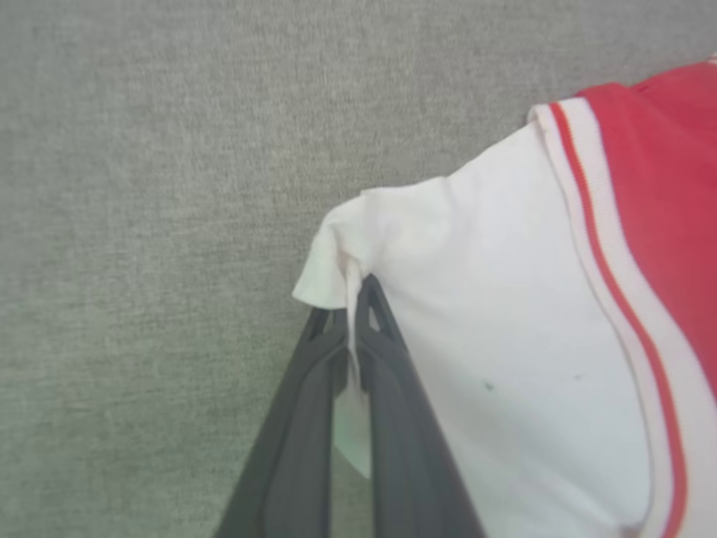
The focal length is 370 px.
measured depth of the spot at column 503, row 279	117 mm
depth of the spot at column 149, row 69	115 mm
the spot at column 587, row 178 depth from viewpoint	121 mm
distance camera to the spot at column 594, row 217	121 mm
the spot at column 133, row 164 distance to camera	111 mm
